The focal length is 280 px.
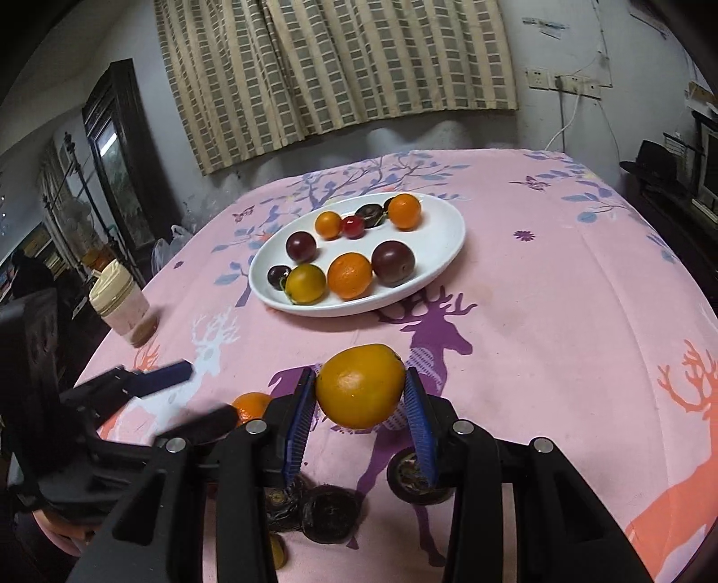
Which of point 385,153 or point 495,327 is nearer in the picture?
point 495,327

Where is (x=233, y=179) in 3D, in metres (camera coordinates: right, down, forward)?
(-0.653, -0.647, 1.207)

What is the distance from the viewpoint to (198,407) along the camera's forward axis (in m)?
0.218

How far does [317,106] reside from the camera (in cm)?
77.1

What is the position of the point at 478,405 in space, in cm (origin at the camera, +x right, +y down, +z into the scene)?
(7.7, 6.5, 16.1)

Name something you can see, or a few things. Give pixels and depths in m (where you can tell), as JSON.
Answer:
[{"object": "yellow-orange fruit", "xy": [361, 386], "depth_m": 0.104}, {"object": "lidded cup", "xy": [121, 301]}]

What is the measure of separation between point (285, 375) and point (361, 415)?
0.138m

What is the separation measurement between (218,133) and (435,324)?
126.2cm

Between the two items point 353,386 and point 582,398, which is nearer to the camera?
point 353,386

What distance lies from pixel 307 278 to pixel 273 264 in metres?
0.111

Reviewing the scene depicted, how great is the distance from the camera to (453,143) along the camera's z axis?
2.935 feet

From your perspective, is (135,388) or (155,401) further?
(155,401)

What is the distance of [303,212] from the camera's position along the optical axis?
0.490 metres

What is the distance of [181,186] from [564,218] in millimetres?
1792

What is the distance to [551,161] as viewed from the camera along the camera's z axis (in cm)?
43.4

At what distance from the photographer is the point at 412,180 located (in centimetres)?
47.5

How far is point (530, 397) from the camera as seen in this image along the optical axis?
152 mm

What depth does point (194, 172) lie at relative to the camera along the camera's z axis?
121.4 cm
